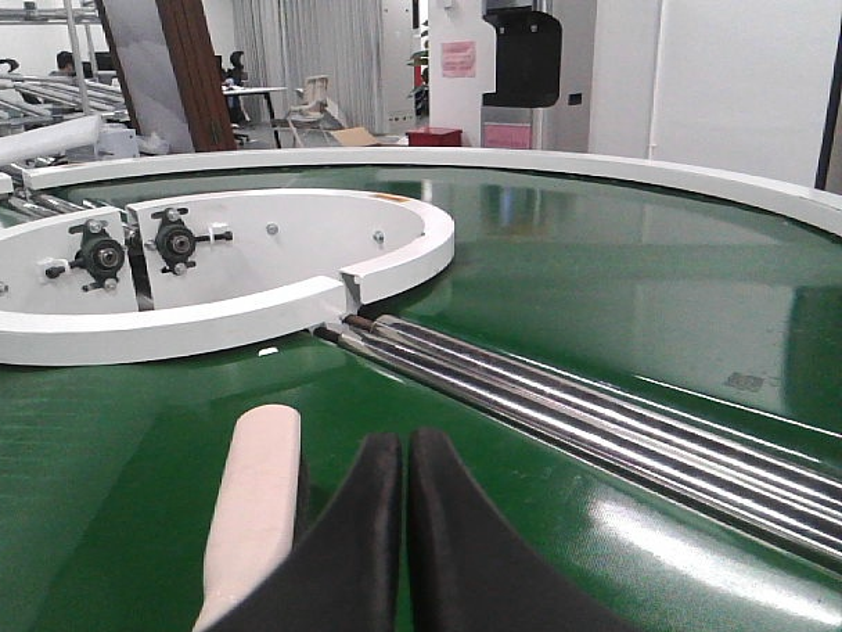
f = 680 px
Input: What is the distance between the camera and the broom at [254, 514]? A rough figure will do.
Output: Approximately 30 centimeters.
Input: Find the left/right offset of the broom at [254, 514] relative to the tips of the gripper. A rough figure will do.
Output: About 6 centimeters left, I think.
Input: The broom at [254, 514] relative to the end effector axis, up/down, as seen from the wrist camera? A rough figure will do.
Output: Estimate: 12 centimeters down.
